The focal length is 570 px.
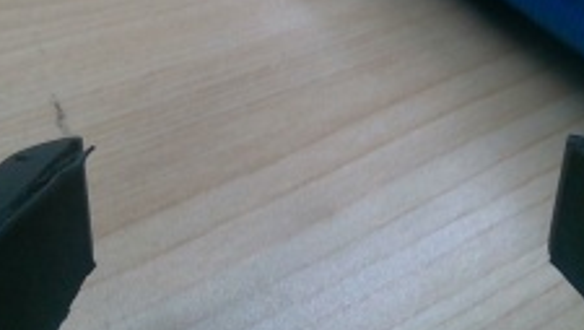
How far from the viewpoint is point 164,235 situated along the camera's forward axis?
0.144 meters

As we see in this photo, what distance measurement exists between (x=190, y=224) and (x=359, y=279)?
45 mm

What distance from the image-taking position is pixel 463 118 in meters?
0.168

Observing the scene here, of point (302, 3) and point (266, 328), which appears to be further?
point (302, 3)

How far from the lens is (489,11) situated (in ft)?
0.631

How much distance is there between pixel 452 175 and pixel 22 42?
0.138m

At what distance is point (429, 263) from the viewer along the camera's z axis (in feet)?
0.474

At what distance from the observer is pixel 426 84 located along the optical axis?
0.174m

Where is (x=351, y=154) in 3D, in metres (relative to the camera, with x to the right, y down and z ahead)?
(0.016, -0.003, 0.159)

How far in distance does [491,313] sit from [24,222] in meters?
0.109

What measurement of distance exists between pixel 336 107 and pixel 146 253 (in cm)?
6.8

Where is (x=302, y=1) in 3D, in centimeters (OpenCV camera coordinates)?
(0.3, -5.6, 19.0)

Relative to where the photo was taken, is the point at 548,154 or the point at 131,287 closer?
the point at 131,287

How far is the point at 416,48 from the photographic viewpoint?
0.596 feet

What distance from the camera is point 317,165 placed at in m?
0.157

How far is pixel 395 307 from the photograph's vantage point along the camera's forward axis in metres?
0.138

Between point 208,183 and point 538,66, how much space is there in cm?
11.0

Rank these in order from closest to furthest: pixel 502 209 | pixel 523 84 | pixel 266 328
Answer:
pixel 266 328, pixel 502 209, pixel 523 84

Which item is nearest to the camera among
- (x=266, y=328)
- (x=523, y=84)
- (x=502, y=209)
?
(x=266, y=328)

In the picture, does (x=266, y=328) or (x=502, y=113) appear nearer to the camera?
(x=266, y=328)

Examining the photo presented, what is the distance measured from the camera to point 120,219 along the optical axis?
5.71 inches

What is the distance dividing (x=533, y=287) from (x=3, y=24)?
0.175 m

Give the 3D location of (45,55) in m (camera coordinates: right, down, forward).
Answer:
(-0.078, -0.034, 0.172)
